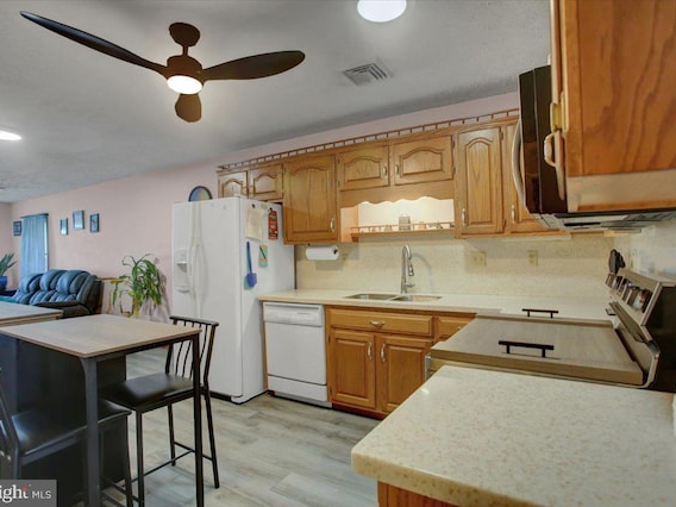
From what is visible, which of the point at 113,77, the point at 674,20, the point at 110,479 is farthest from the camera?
the point at 113,77

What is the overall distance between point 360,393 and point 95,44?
260 centimetres

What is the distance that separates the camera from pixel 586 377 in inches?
38.8

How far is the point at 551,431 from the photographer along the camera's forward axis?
0.71 metres

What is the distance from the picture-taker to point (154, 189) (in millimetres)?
5231

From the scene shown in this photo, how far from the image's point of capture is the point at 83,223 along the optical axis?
6.39 m

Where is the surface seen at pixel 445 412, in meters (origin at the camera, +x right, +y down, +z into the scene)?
(0.24, 0.35, 0.81)

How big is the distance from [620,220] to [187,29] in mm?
1986

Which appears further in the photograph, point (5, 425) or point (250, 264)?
point (250, 264)

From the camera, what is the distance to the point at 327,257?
3422 millimetres

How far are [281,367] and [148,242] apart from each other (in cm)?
327

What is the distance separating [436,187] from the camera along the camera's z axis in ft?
9.08

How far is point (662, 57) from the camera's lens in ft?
1.47

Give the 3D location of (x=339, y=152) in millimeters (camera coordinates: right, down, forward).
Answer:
(22, -869, 3188)

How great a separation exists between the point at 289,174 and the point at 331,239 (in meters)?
0.77

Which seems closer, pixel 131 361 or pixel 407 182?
pixel 407 182

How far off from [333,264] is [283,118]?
1408 millimetres

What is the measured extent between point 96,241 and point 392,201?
5.40 meters

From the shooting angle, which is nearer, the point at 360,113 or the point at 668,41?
the point at 668,41

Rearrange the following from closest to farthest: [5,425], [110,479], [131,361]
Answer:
[5,425] < [110,479] < [131,361]

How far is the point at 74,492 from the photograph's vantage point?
1.96 m

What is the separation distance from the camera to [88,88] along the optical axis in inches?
104

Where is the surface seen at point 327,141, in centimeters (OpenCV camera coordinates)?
(-9, -111, 364)
